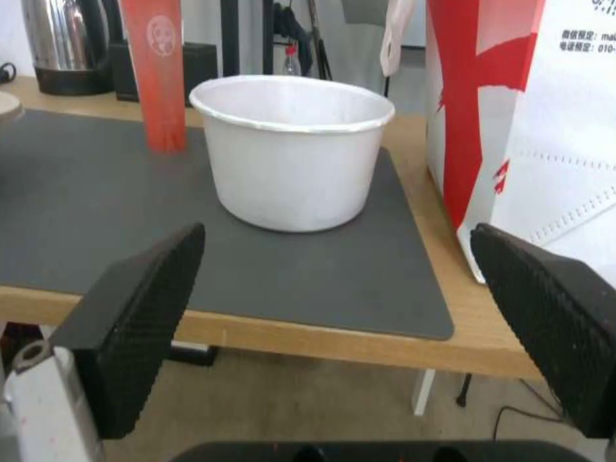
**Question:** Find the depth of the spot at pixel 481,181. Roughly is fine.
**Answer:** 28 cm

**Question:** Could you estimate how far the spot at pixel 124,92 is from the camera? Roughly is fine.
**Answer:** 72 cm

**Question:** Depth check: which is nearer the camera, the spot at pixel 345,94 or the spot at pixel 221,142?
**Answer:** The spot at pixel 221,142

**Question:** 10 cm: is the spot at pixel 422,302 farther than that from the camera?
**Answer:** Yep

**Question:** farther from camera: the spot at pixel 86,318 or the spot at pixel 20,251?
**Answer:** The spot at pixel 20,251

